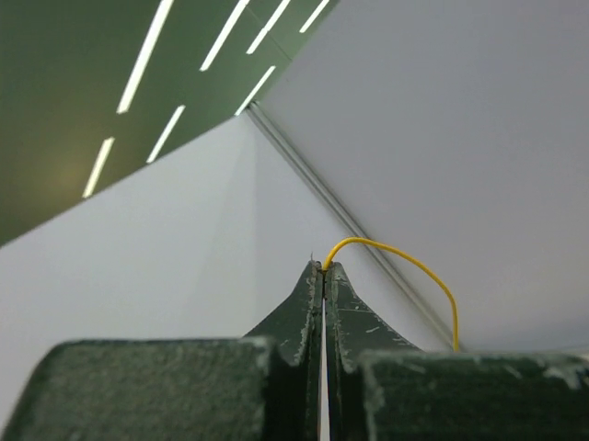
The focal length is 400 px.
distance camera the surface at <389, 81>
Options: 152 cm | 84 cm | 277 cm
84 cm
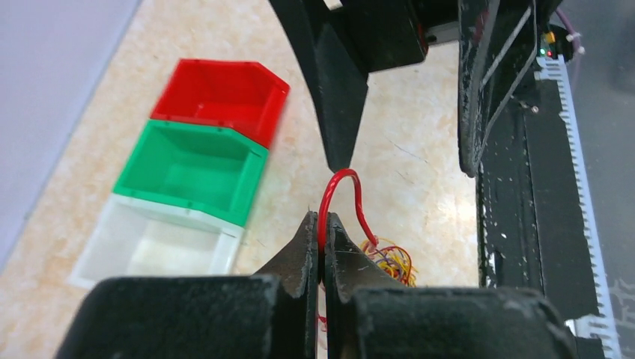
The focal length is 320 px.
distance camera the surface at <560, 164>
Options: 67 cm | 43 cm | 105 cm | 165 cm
43 cm
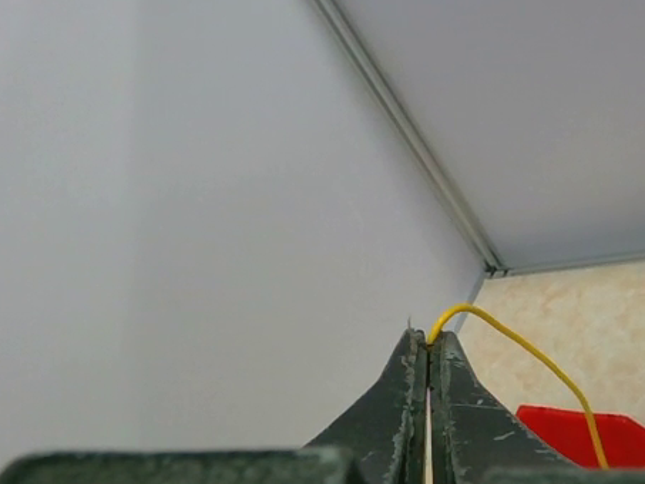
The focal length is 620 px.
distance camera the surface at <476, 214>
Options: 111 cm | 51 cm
111 cm
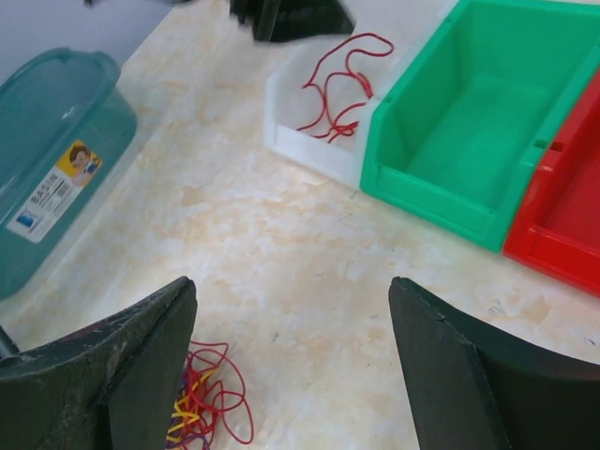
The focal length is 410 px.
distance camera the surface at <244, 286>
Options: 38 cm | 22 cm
38 cm
